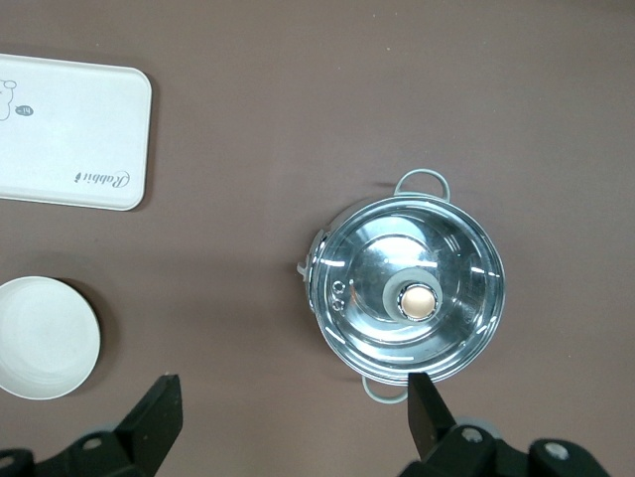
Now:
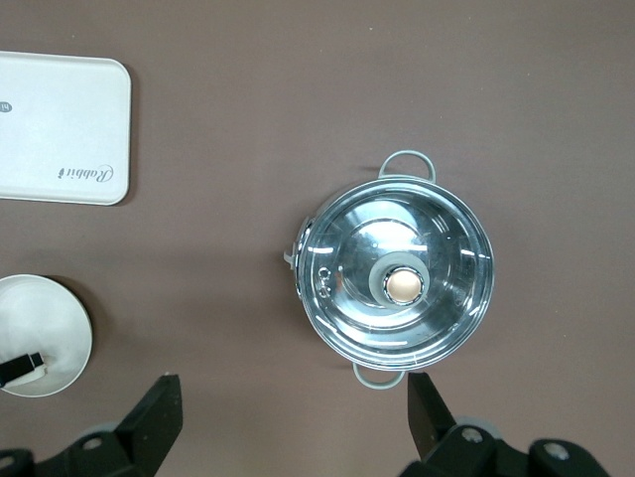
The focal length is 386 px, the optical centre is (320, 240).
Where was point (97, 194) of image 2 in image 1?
[112, 199]
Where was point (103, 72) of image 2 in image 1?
[125, 80]
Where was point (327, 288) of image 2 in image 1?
[341, 301]
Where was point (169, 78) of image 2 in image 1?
[189, 88]
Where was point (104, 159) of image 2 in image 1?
[121, 165]
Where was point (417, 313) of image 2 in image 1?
[426, 329]
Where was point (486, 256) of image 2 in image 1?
[496, 275]
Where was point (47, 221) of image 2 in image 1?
[61, 224]
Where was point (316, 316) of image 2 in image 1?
[327, 329]
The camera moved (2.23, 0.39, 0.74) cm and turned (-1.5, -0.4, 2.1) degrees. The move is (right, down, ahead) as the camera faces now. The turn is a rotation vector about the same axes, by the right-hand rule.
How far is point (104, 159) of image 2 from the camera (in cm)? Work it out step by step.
Match in image 1: (121, 165)
Lens distortion: small
With the camera's turn undone = (121, 165) rotated by (1.5, 0.4, -2.1) degrees = (121, 162)
Disparity in x = 121 - 104 = 17 px
Pixels from centre = 121 - 320 = -199 px
Depth = (focal length × move right - pixels from centre × move ahead) / disparity = (386 × 2.23 - (-199) × 0.74) / 17 = (860.78 - (-147.26)) / 17 = 1008.04 / 17 = 59.3 cm
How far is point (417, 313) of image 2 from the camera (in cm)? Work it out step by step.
Match in image 1: (426, 329)
Lens distortion: small
With the camera's turn undone = (426, 329) rotated by (1.5, 0.4, -2.1) degrees = (431, 315)
Disparity in x = 431 - 417 = 14 px
Pixels from centre = 431 - 320 = 111 px
Depth = (focal length × move right - pixels from centre × move ahead) / disparity = (386 × 2.23 - 111 × 0.74) / 14 = (860.78 - 82.14) / 14 = 778.64 / 14 = 55.6 cm
